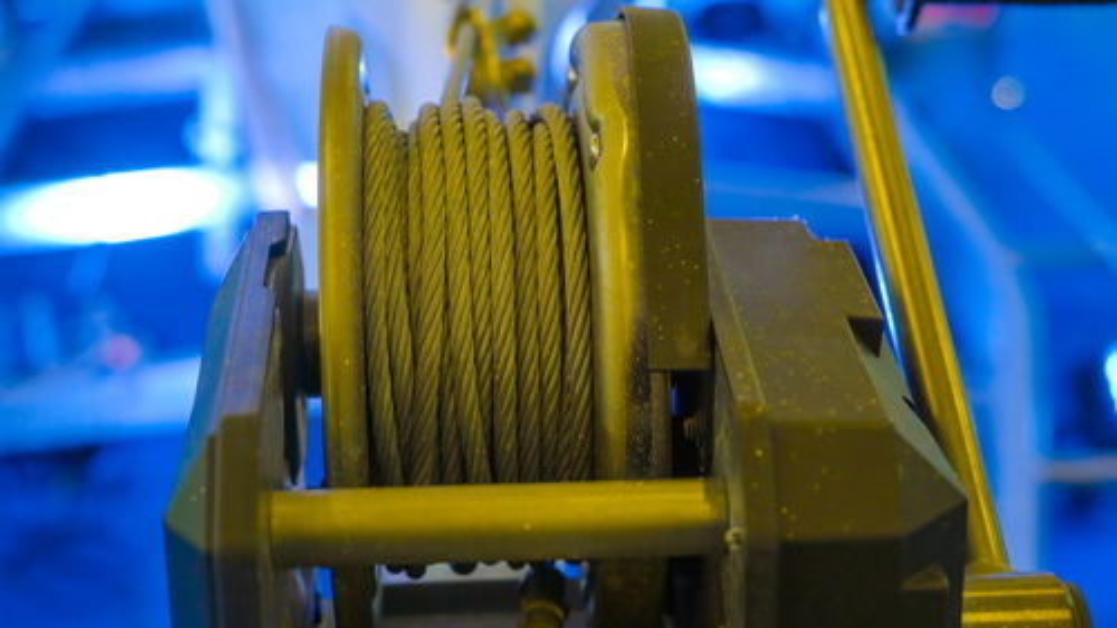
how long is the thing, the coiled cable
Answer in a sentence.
It's 18.0 cm long.
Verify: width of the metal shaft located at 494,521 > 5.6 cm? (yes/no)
No.
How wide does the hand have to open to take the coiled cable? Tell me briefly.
About 10.6 cm.
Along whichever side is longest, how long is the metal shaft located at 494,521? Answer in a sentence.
I'd put the metal shaft located at 494,521 at 18.9 cm.
